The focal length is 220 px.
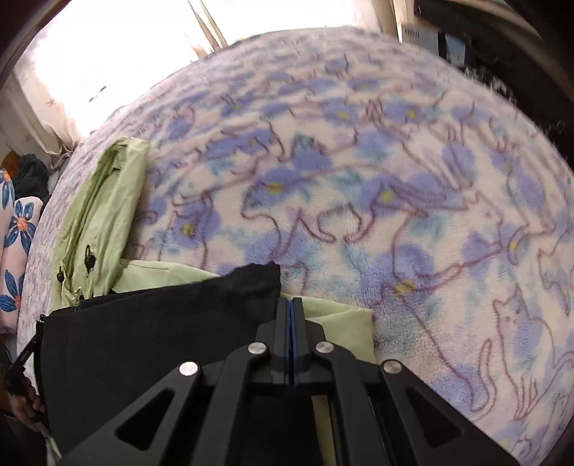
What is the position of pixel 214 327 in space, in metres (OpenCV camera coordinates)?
(-0.048, 0.053, 0.131)

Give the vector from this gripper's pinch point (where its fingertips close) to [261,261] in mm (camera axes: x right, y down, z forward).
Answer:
(-21, -26, 31)

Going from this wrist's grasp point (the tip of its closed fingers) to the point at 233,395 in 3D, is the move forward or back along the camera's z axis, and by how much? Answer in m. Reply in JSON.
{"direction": "back", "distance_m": 0.077}

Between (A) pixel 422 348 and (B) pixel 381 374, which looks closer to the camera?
(B) pixel 381 374

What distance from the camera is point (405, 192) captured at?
0.152m

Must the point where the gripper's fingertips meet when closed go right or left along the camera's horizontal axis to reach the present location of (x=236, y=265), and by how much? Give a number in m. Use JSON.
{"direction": "left", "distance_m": 0.040}

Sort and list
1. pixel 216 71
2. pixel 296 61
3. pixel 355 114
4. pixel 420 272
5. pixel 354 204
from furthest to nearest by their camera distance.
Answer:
pixel 216 71, pixel 296 61, pixel 355 114, pixel 354 204, pixel 420 272

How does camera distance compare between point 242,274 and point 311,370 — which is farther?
point 242,274

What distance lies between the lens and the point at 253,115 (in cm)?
24.5

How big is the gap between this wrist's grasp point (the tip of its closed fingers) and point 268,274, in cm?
2.9

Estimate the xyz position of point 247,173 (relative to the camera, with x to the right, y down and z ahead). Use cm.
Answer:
(-3.8, -7.1, 20.0)

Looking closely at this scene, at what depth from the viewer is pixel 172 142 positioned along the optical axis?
0.903 ft

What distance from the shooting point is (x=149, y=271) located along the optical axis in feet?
0.537

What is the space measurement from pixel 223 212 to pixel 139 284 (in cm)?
10.3

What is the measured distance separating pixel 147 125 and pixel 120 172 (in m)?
0.149

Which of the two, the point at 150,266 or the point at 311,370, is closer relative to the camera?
the point at 311,370

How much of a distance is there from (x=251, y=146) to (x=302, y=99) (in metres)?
0.107

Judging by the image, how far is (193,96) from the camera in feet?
1.118

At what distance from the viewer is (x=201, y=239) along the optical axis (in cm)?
18.2

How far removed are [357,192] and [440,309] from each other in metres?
0.107

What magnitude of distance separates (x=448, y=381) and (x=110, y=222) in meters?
0.337

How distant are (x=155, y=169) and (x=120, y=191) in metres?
0.067

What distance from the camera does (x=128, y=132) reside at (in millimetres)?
372

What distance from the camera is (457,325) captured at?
0.101 meters

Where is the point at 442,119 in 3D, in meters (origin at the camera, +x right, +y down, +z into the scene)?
(0.173, -0.143, 0.170)

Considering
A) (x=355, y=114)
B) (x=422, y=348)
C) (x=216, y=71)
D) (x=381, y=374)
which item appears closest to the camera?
(x=381, y=374)

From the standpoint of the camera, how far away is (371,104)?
0.209 m
